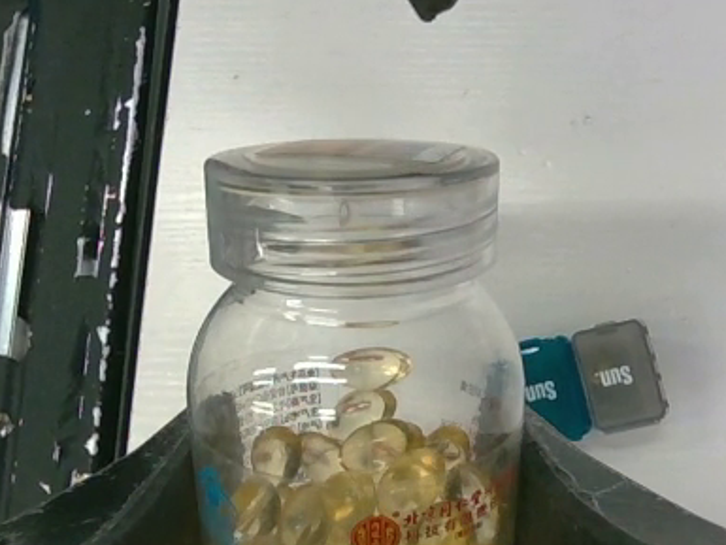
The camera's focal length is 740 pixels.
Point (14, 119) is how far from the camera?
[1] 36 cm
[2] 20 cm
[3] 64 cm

[1] 36 cm

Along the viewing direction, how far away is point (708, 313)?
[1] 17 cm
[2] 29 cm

[2] 29 cm

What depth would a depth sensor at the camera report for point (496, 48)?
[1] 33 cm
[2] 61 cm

[1] 33 cm

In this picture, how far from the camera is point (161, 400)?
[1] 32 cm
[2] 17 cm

[1] 32 cm

